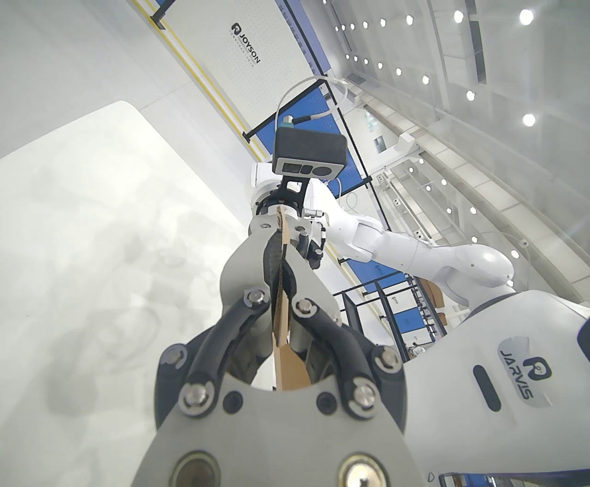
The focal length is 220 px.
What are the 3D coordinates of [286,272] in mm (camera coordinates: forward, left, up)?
(110, -2, -13)

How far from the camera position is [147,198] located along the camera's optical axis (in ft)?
1.34

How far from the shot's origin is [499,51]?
2.65 metres

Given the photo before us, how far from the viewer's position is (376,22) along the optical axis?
4.40 metres

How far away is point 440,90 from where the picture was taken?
4044 millimetres

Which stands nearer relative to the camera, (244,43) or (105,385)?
(105,385)

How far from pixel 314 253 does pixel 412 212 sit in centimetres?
622.4

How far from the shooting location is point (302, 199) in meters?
0.29

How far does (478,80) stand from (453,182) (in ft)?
6.36

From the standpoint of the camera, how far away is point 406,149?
511.8cm

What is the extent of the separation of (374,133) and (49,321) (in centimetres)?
649.3

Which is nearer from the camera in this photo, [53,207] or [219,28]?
[53,207]

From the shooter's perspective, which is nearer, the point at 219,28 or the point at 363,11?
the point at 219,28

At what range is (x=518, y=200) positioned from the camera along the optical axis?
355.5 centimetres

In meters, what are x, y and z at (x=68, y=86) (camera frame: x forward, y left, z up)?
(1.000, 1.080, 0.812)

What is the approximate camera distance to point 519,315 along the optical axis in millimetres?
342

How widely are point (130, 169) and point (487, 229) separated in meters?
5.86

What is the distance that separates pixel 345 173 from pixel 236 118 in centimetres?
158.1

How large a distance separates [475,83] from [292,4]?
337.9cm

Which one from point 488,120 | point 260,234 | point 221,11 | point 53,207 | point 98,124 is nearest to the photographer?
point 260,234

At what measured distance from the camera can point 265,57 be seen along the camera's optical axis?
7.197 ft

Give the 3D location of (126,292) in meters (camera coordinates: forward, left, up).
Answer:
(0.308, 0.223, -0.065)

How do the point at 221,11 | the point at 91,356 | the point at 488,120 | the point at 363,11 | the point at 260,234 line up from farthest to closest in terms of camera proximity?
1. the point at 363,11
2. the point at 488,120
3. the point at 221,11
4. the point at 91,356
5. the point at 260,234
